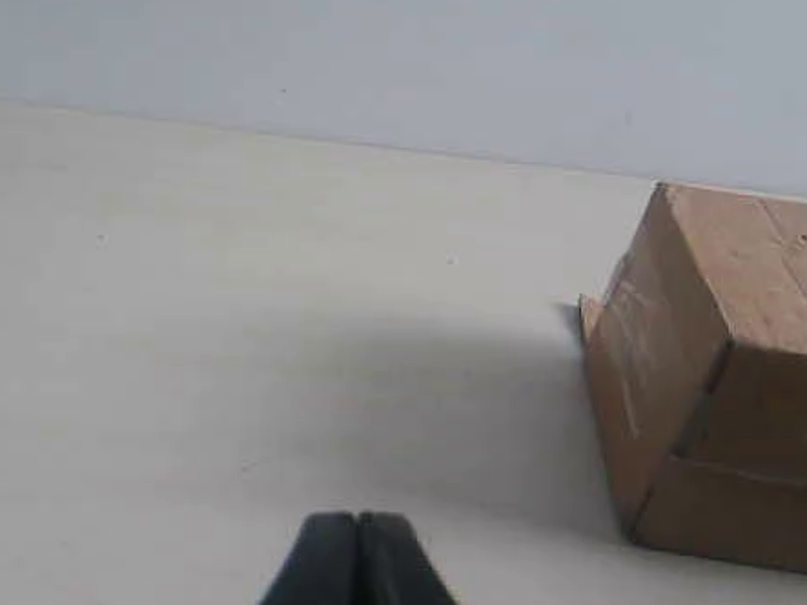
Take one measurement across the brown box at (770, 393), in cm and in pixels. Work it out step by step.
Real span ≈ 16.0 cm
Endpoints: (746, 562), (798, 205)
Apparent span = √((798 - 746)² + (562 - 205)²) = 361 px
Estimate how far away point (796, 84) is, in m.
0.647
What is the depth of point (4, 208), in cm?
53.0
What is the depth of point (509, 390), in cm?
44.5
